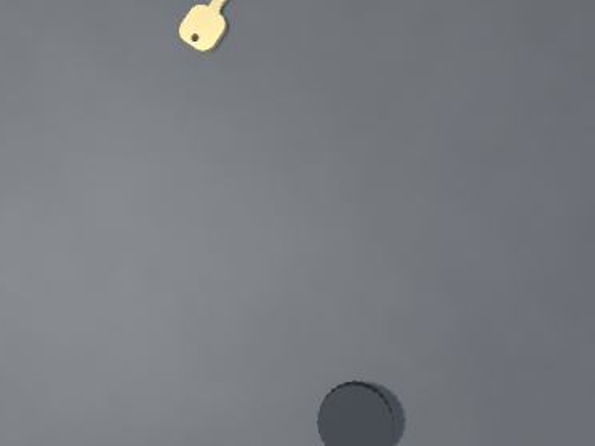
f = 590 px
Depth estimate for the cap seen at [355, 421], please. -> 245 millimeters
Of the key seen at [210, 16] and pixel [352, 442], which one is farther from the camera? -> The key seen at [210, 16]
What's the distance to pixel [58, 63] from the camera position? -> 294 millimeters
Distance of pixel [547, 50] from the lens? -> 263 millimeters
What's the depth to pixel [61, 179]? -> 287 millimeters
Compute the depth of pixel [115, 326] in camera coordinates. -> 276 millimeters
